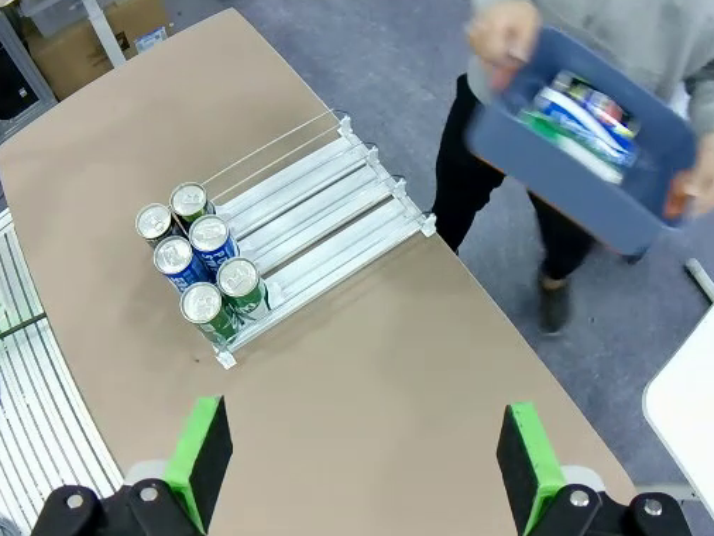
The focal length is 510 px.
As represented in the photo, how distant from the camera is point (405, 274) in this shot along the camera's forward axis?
0.757 m

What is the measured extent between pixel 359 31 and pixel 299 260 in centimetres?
169.1

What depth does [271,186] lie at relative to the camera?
801 millimetres

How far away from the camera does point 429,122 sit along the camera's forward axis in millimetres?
1931

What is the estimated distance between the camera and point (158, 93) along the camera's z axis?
34.61 inches

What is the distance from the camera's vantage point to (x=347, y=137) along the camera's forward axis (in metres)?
0.835

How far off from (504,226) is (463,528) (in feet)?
4.365

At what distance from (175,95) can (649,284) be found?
175.3 centimetres

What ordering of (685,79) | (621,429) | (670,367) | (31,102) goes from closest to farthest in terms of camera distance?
(685,79), (670,367), (621,429), (31,102)

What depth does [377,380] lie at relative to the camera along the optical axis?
2.293 ft

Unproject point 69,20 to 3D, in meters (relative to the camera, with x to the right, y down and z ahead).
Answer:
(-1.135, -0.982, 1.613)

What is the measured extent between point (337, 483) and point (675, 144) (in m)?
0.645

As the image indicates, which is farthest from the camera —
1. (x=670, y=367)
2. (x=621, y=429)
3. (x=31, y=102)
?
(x=31, y=102)

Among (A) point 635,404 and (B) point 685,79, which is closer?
(B) point 685,79

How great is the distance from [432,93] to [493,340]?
150.8 centimetres

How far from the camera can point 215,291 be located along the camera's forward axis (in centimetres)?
59.4

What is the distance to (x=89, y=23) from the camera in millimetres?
1636

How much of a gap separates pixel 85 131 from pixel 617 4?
3.002 feet

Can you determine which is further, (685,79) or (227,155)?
(227,155)

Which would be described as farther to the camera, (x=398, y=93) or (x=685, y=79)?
(x=398, y=93)

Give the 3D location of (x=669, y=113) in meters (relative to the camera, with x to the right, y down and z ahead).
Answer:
(0.402, -0.199, 0.545)

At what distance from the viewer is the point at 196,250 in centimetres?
62.1

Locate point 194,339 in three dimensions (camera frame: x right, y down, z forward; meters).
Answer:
(-0.239, 0.105, 0.714)
